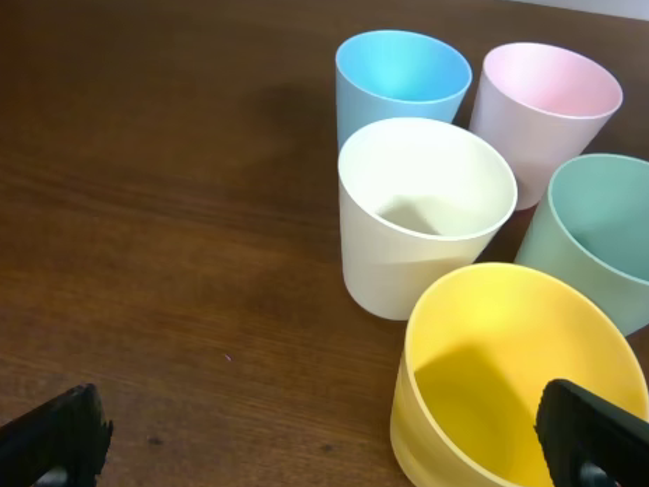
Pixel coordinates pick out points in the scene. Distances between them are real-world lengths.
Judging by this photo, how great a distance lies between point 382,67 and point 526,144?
0.099 m

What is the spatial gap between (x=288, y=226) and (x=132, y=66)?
229 millimetres

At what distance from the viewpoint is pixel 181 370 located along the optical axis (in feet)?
0.729

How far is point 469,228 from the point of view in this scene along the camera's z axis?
0.224 m

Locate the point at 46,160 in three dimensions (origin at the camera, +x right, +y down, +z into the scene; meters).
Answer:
(-0.191, -0.057, 0.312)

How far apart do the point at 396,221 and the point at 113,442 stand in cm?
17.6

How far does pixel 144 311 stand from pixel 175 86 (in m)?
0.217

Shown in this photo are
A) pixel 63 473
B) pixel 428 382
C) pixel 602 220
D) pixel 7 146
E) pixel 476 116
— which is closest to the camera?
pixel 63 473

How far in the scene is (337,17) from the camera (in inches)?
18.61

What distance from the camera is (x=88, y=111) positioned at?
0.349m

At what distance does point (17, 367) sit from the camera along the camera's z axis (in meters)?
0.218

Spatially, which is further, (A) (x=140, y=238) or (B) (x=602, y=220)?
(A) (x=140, y=238)

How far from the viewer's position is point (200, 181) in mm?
306

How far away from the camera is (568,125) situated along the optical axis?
0.761 feet

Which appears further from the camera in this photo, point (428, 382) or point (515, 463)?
point (428, 382)

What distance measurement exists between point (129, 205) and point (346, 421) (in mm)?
189

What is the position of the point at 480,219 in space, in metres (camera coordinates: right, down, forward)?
(0.073, -0.011, 0.211)

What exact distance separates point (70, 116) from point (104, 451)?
12.59 inches

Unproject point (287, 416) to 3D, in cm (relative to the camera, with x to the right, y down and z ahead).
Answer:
(-1.7, 8.0, 21.0)

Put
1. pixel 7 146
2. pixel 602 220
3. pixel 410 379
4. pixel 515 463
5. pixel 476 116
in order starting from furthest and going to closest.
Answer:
pixel 7 146 → pixel 476 116 → pixel 602 220 → pixel 515 463 → pixel 410 379

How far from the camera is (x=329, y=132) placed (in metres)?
0.349

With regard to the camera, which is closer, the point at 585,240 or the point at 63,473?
the point at 63,473

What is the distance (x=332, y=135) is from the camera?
1.137 feet
